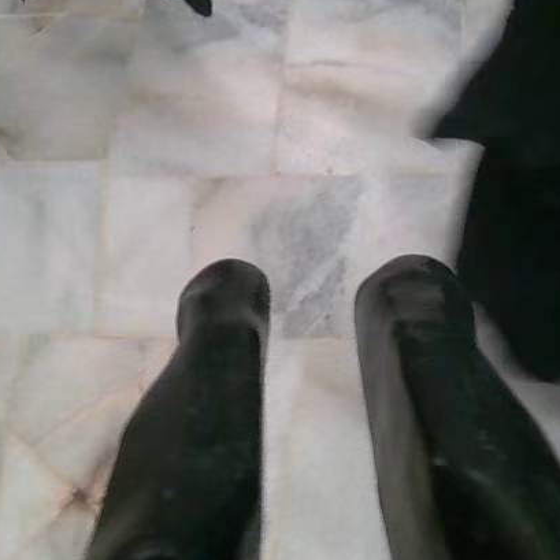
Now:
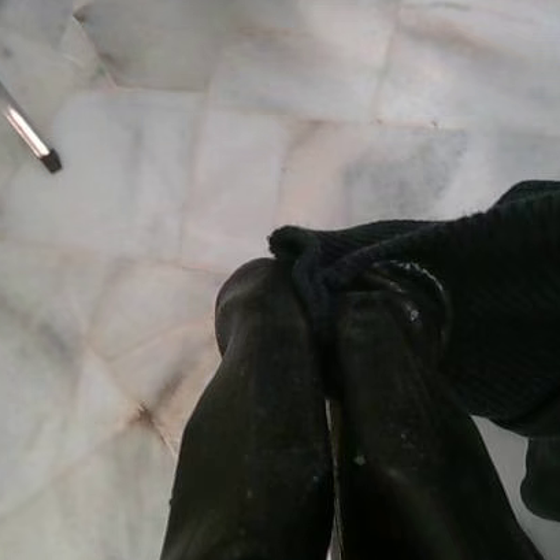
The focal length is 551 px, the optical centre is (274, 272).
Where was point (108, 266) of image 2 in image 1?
[22, 345]
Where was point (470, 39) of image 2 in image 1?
[350, 91]
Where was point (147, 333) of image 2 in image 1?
[71, 409]
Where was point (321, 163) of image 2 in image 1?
[228, 218]
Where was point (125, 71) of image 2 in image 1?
[20, 145]
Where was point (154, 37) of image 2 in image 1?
[46, 109]
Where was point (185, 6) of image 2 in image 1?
[76, 77]
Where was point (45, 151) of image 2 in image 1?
out of view
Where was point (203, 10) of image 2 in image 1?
[94, 80]
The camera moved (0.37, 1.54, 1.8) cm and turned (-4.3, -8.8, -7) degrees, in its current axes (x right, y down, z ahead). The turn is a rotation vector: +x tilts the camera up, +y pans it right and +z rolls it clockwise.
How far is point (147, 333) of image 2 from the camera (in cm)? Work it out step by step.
Same point in image 1: (71, 409)
Lens distortion: small
Without the rotation = (71, 409) rotated by (4.3, 8.8, 7) degrees = (153, 342)
Shift in y = 342 - 333 = 9 px, too small to triangulate
Depth: about 78.1 cm
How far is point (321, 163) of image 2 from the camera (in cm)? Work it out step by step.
Same point in image 1: (228, 218)
Lens distortion: small
Without the rotation = (228, 218) rotated by (4.3, 8.8, 7) degrees = (322, 176)
Shift in y = 176 - 163 = 13 px
Pixels from centre = 176 - 272 = -96 px
Depth = (focal length * move down - pixels from centre * move ahead) / shift = (551 * 1.54 - (-96) * 1.8) / 13 = (848.54 - (-172.8)) / 13 = 1021.34 / 13 = 78.6 cm
